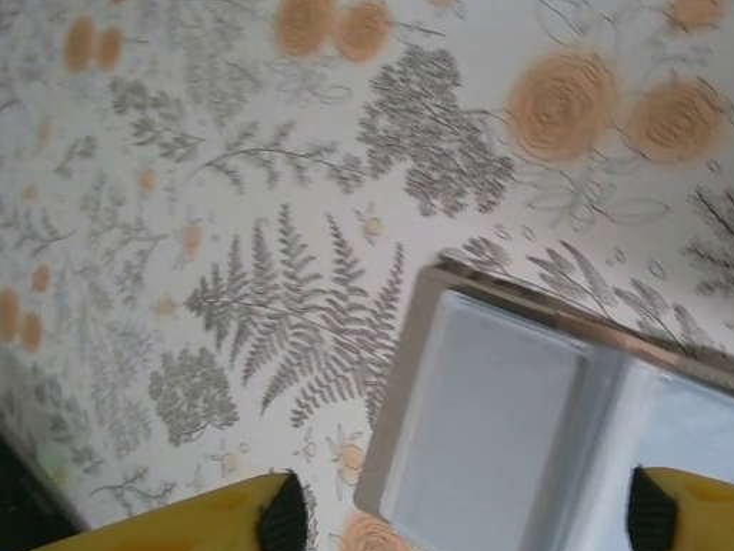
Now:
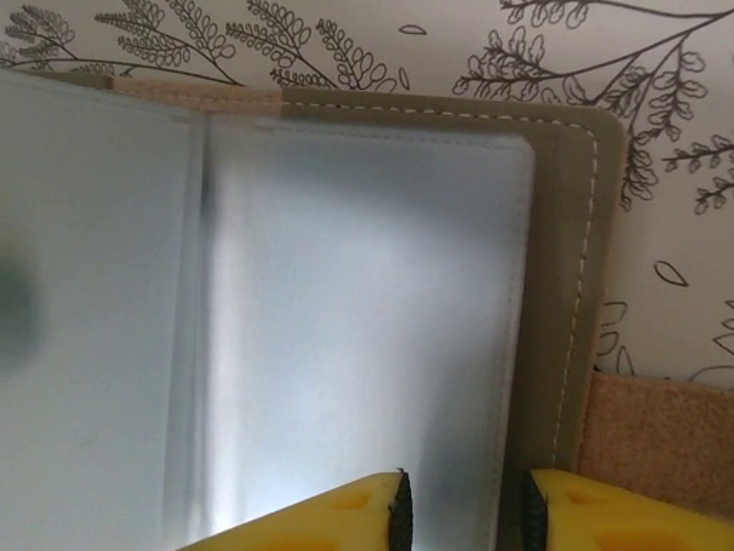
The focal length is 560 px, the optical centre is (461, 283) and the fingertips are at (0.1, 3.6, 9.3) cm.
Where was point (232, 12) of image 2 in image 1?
[619, 282]
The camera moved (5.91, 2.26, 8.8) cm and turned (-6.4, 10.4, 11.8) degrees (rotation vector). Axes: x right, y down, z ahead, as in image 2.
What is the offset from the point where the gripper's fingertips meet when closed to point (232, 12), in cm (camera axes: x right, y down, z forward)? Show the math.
Same point in image 1: (619, 282)
Lens distortion: small
With the camera's turn undone = (619, 282) rotated by (6.4, -10.4, -11.8) degrees = (505, 199)
Disparity in x = 505 - 232 = 273 px
Pixels from centre = 505 - 461 = 44 px
Depth = (focal length * move right - pixels from centre * move ahead) / disparity = (560 * 5.91 - 44 * 8.8) / 273 = (3309.6 - 387.2) / 273 = 2922.4 / 273 = 10.7 cm
Right of the camera = (x - centre x) * depth / focal length = (232 - 461) * 10.7 / 560 = -4.4 cm
Down from the camera = (y - centre y) * depth / focal length = (12 - 283) * 10.7 / 560 = -5.2 cm
From the fingertips = (right, down, depth) - fingertips = (-4.4, -5.2, 10.7) - (0.1, 3.6, 9.3) = (-4.5, -8.8, 1.4) cm
If I closed now, would that point be between the fingertips? no
